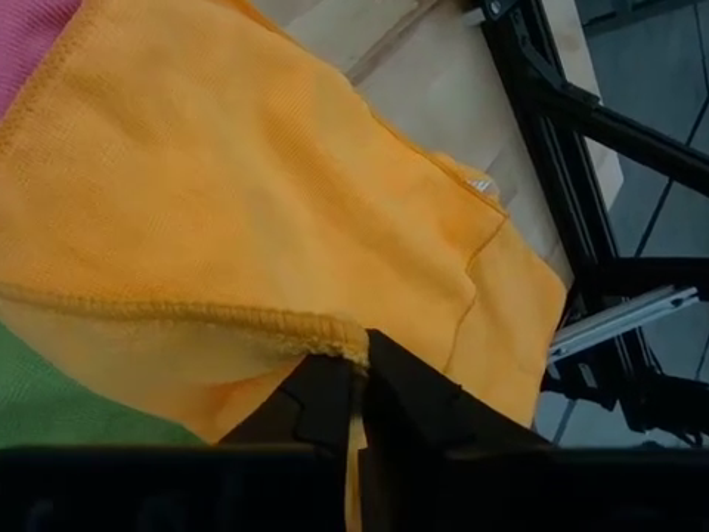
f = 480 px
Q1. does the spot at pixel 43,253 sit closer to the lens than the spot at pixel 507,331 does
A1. yes

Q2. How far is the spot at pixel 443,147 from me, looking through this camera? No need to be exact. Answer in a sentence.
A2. The camera sees the spot at pixel 443,147 at a depth of 38 centimetres.

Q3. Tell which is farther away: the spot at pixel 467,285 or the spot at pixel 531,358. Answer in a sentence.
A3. Measured from the camera, the farther of the spot at pixel 467,285 and the spot at pixel 531,358 is the spot at pixel 531,358.

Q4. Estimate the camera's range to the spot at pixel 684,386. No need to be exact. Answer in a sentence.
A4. The camera is separated from the spot at pixel 684,386 by 64 centimetres.

